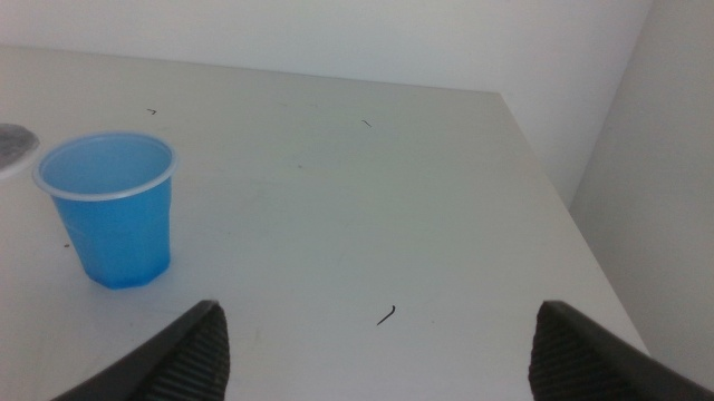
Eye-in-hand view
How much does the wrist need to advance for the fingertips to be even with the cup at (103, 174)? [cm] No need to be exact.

Roughly 19 centimeters ahead of the tips.

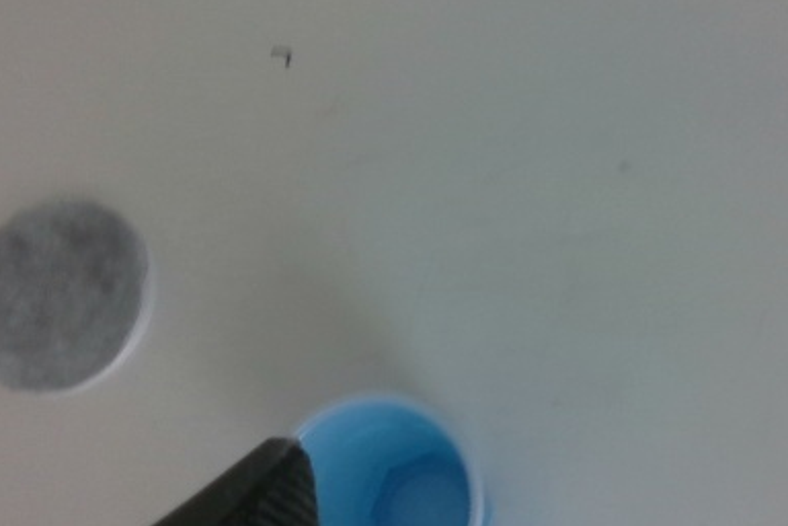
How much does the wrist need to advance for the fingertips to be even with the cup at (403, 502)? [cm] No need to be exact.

Roughly 20 centimeters ahead of the tips.

